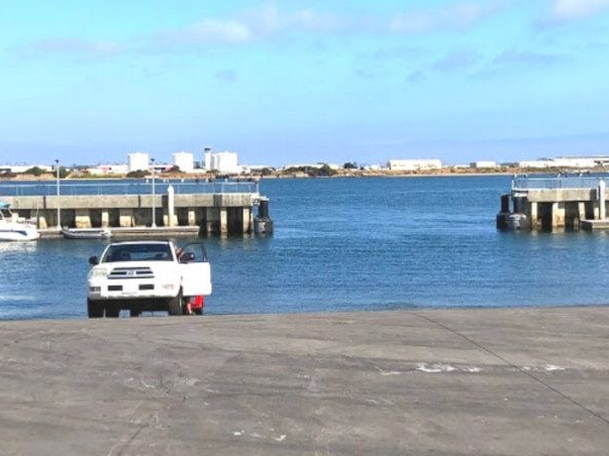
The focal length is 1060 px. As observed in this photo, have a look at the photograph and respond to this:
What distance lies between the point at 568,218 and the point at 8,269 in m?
36.8

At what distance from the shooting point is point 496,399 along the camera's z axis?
10.3 meters

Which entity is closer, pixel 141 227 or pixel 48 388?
pixel 48 388

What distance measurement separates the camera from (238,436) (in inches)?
349

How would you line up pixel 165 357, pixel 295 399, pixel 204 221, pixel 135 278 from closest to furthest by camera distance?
pixel 295 399
pixel 165 357
pixel 135 278
pixel 204 221

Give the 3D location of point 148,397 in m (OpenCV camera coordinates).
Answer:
(-1.53, 1.68, 10.53)

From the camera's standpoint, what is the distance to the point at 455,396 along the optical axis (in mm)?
10400

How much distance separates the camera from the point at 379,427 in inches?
359

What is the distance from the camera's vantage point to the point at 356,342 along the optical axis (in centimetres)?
1430

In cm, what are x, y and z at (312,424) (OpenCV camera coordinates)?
(7, 171, 927)

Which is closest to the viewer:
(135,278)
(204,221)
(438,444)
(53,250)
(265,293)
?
(438,444)

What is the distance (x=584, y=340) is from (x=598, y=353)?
123cm

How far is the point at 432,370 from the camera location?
1194cm

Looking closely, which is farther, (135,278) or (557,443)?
(135,278)

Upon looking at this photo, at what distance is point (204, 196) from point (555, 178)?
25.1 meters

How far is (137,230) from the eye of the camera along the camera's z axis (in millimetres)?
63264

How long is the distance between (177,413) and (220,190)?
214ft

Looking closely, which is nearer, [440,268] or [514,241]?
[440,268]

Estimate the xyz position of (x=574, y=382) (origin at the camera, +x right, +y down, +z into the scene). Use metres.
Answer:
(2.85, 1.64, 11.13)

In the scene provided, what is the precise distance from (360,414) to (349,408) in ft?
0.87

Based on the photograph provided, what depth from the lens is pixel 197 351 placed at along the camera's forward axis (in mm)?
13541

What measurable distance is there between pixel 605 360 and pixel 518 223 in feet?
186

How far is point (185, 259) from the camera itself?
21.6 metres
